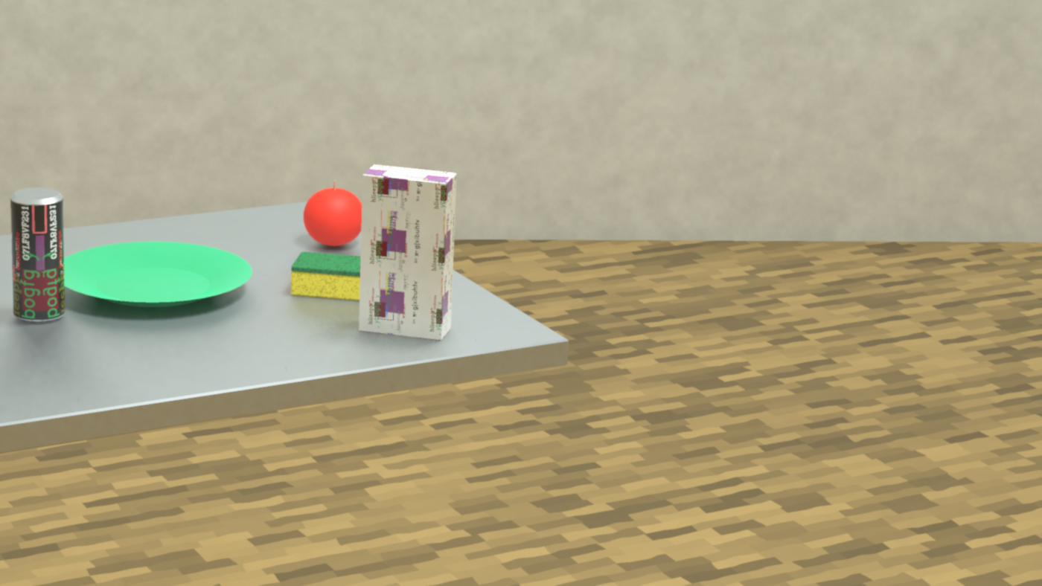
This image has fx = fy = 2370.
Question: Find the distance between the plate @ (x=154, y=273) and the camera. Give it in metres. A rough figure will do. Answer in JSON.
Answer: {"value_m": 2.6}

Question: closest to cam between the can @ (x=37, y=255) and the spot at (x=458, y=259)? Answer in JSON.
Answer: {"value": "can @ (x=37, y=255)"}

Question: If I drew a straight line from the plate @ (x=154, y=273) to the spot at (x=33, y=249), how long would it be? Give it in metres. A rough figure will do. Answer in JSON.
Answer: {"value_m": 0.2}

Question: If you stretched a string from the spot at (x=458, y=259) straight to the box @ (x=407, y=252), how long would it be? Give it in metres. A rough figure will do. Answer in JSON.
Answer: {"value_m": 2.7}

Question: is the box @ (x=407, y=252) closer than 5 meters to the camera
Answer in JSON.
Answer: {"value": true}

